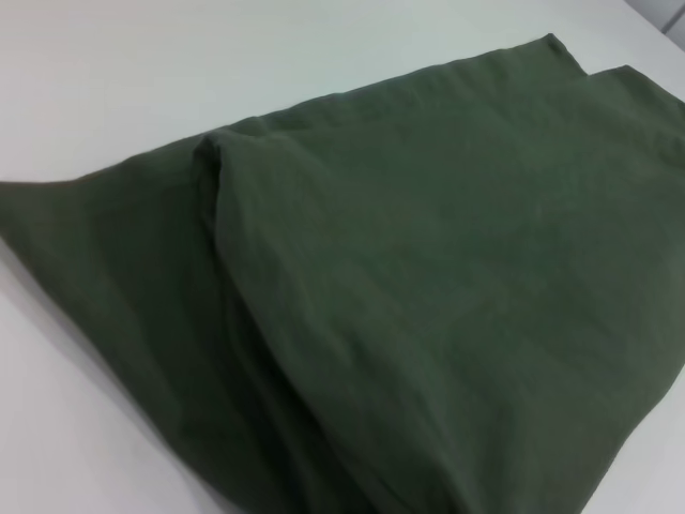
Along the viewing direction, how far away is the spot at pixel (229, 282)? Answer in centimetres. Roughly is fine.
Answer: Looks like 25 cm.
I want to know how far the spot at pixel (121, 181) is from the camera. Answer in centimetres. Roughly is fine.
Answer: The depth is 26 cm.
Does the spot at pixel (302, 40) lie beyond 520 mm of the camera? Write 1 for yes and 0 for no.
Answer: 0
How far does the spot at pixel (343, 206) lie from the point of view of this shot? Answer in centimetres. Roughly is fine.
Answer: The camera is 30 cm from the spot at pixel (343, 206).
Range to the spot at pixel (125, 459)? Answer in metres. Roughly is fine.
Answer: The depth is 0.20 m.
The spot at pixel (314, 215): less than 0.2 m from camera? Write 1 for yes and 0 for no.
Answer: 0
